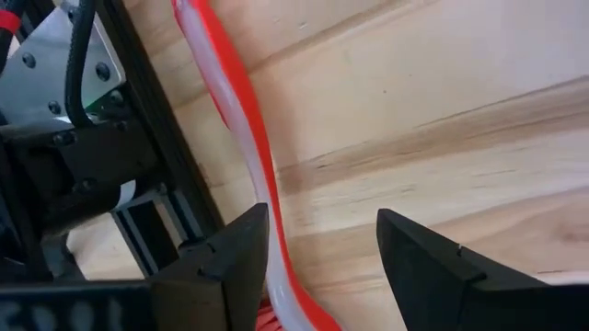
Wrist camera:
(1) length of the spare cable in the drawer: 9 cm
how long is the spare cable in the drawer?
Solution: it's 9 cm
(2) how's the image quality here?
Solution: it's fairly well lit but a bit soft and blurry.
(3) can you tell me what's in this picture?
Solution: a black gripper is held over a light wooden surface, with a long curved red and whitish item and some black and metal hardware on the left.
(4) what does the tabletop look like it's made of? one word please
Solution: wood
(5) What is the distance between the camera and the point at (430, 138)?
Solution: Roughly 6.8 in from the viewpoint.
